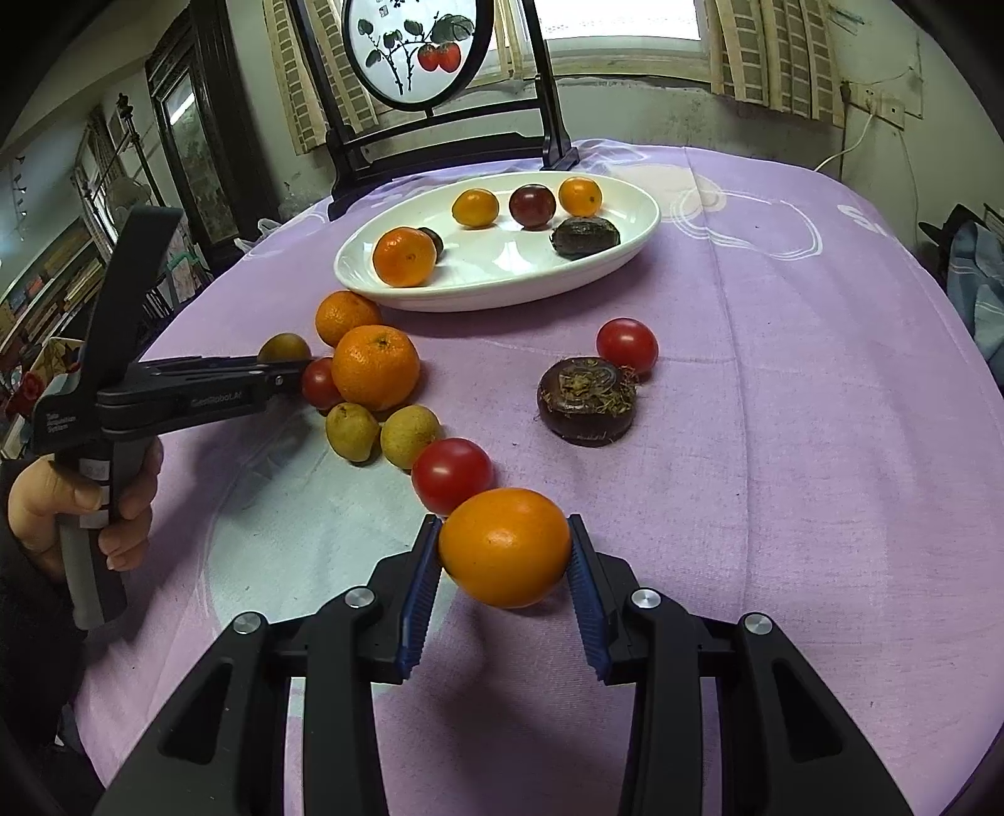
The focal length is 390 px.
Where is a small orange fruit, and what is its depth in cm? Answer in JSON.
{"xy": [506, 548], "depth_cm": 9.5}
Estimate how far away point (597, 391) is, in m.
0.152
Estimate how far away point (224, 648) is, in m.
0.052
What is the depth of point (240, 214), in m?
1.110
